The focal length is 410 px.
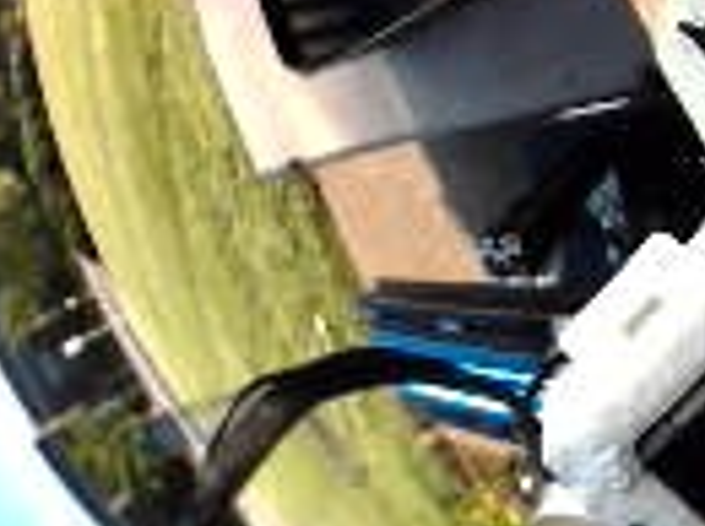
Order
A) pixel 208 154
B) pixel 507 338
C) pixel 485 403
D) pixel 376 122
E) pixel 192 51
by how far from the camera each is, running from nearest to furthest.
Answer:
1. pixel 507 338
2. pixel 485 403
3. pixel 376 122
4. pixel 192 51
5. pixel 208 154

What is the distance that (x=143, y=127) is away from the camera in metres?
3.08

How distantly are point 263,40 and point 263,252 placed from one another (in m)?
1.80

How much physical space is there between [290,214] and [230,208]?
66.0 centimetres

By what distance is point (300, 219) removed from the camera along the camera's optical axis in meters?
1.91

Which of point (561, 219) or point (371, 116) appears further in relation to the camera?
point (371, 116)

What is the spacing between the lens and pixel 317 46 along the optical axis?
443 millimetres

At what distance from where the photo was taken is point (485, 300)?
349 millimetres

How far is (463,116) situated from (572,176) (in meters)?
0.15

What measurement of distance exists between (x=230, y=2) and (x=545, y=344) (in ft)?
2.49

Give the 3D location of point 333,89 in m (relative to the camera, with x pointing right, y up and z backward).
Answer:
(-0.037, 0.260, -0.594)

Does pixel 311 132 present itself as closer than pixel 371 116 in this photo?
No

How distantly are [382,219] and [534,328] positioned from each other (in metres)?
1.23

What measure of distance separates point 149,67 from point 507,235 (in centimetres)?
295.6

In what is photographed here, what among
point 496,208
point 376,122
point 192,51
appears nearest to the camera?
point 376,122

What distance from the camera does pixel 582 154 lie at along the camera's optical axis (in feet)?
1.50

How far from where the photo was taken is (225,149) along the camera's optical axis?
2.14 metres

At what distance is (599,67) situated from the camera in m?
0.32

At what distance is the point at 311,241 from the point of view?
1922 millimetres

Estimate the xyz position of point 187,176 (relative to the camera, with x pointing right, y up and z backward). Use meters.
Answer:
(-1.149, 0.549, -2.760)

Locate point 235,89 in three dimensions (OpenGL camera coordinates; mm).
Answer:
(-248, 337, -787)

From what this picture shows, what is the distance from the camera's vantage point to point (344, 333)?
85.15 inches
